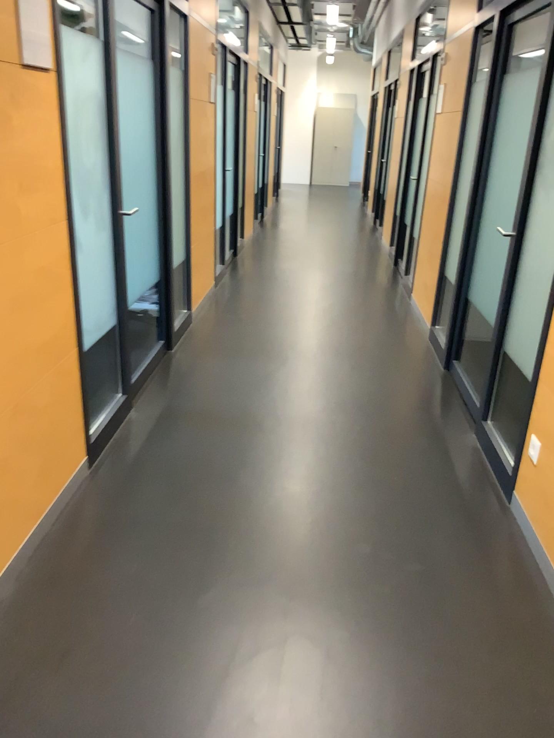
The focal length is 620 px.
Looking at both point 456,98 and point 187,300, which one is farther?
point 187,300

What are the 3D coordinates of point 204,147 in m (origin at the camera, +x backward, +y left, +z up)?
(-4.68, 0.56, 1.67)

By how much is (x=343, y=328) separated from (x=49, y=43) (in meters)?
3.08

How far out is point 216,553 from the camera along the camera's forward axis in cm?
221

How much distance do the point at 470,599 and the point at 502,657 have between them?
0.24m

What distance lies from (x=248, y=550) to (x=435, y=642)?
0.71m

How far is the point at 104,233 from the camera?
2.81 meters

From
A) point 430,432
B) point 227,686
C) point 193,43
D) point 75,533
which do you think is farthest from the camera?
point 193,43

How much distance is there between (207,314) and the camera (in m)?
4.95

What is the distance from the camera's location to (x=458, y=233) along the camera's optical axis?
3852mm

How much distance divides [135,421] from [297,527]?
3.76ft

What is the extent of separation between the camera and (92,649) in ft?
5.88

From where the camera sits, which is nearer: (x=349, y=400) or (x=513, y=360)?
(x=513, y=360)

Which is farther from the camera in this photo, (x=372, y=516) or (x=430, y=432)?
(x=430, y=432)

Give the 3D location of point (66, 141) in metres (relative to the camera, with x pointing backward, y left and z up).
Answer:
(-2.37, 0.81, 0.87)

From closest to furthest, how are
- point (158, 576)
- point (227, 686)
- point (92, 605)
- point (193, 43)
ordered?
1. point (227, 686)
2. point (92, 605)
3. point (158, 576)
4. point (193, 43)

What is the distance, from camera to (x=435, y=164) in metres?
4.77

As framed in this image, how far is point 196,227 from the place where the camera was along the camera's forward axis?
15.6 ft

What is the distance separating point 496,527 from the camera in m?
2.43

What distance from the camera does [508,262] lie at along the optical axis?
8.84ft

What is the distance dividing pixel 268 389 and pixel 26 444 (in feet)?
5.64

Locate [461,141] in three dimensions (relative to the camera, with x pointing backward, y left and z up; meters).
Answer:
(-4.07, -1.21, 1.49)

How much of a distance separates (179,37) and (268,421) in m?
2.64
